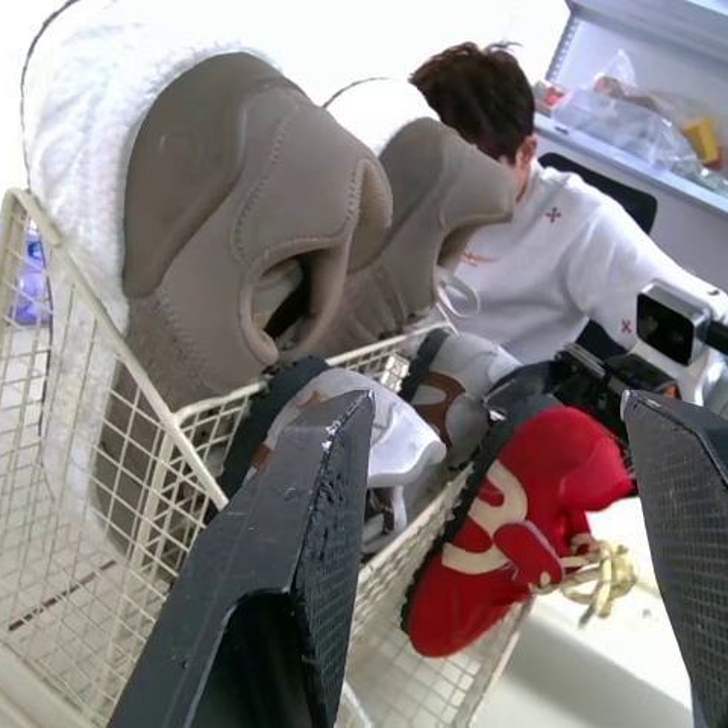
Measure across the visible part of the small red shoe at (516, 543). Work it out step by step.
Actual span ≈ 5.9 cm
Edge pixels: (461, 501), (562, 579)
Apparent span = √((562 − 461)² + (579 − 501)²) = 128 px
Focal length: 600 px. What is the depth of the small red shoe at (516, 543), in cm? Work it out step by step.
Distance from the camera = focal length × actual span / apparent span = 600 × 5.9 / 128 = 27.7 cm
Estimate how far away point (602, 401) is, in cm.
33.9
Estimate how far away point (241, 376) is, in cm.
20.7
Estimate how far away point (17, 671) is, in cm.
27.2
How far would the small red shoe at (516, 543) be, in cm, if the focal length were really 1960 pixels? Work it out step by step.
Distance from the camera = focal length × actual span / apparent span = 1960 × 5.9 / 128 = 90.3 cm
